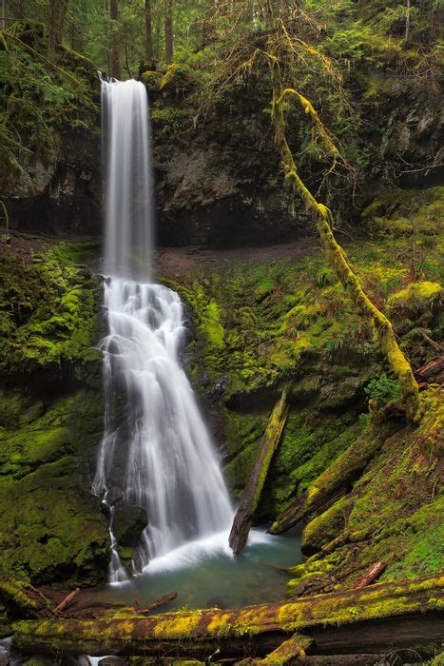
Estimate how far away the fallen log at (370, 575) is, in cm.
442.2
